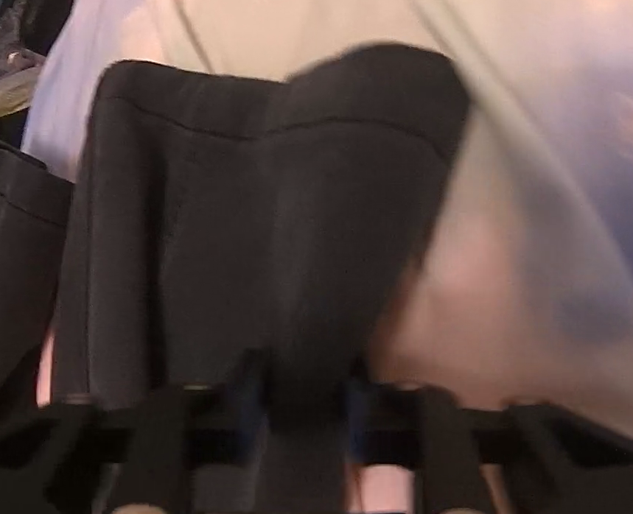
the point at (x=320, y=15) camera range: 21 cm
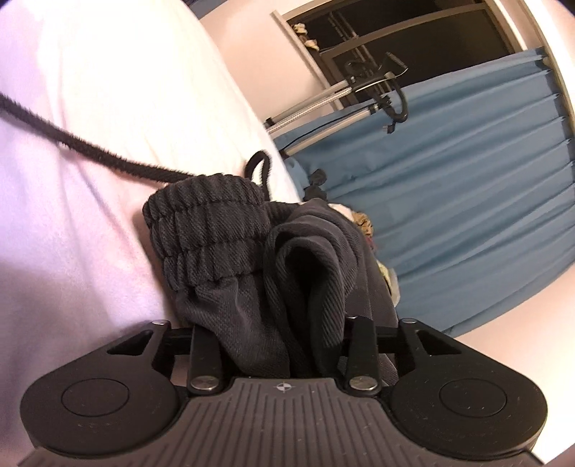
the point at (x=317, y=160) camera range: 137 cm
